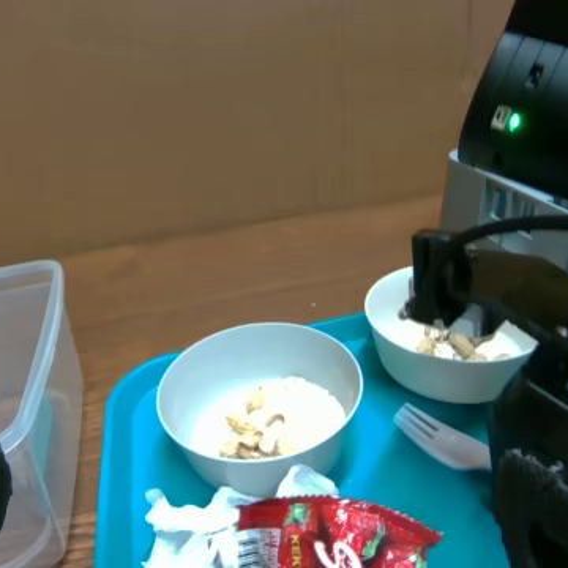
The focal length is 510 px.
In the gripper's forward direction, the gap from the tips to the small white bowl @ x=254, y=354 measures 22.8 centimeters.
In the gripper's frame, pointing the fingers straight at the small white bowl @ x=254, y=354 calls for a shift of 0.1 centimeters to the right and 12.7 centimeters down.
